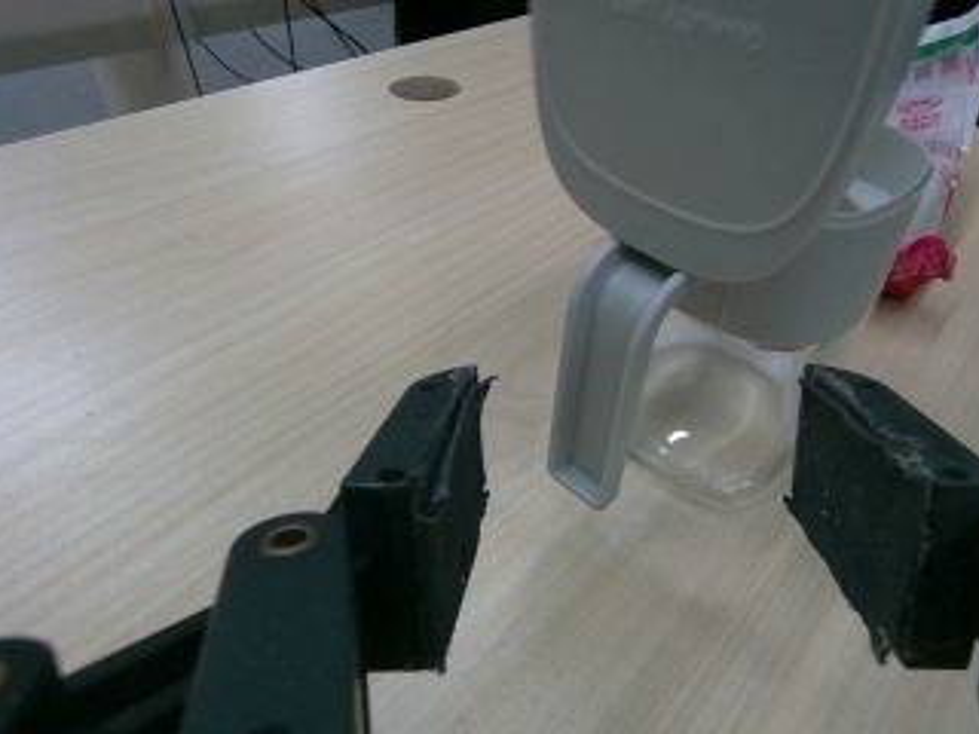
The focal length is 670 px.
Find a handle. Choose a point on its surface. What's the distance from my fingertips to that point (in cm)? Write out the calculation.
Where the fingertips would meet: at (644, 411), depth ≈ 11.4 cm
Handle: at (598, 380), depth ≈ 16.3 cm
Forward = object depth − fingertip depth = 16.3 − 11.4 = 4.9 cm
Right of the fingertips ≈ -0.7 cm
Down from the fingertips ≈ -0.4 cm
Distance = √(forward² + right² + down²) = √(4.9² + (-0.7)² + (-0.4)²) = 5.0 cm
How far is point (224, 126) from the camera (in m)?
0.396
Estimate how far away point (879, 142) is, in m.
0.188
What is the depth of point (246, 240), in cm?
30.8
